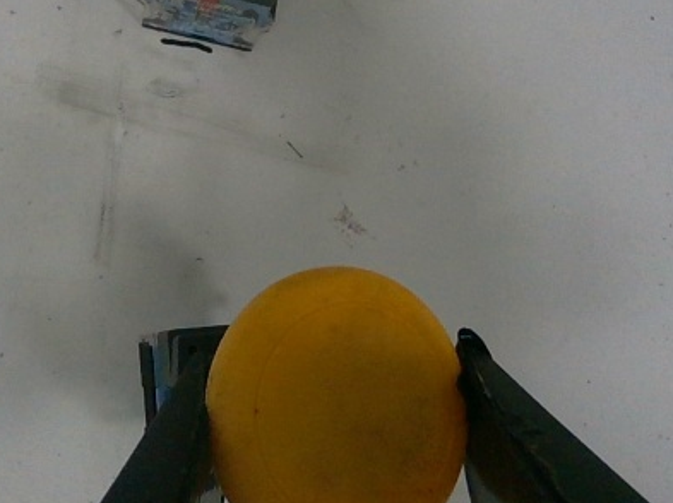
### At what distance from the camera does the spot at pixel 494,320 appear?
That's 20.1 centimeters.

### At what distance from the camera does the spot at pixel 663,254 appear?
That's 22.6 centimeters.

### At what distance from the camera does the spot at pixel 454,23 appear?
That's 21.7 centimeters.

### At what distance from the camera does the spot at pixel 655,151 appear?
That's 23.4 centimeters.

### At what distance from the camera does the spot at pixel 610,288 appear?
That's 21.7 centimeters.

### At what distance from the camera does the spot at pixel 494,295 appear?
That's 20.3 centimeters.

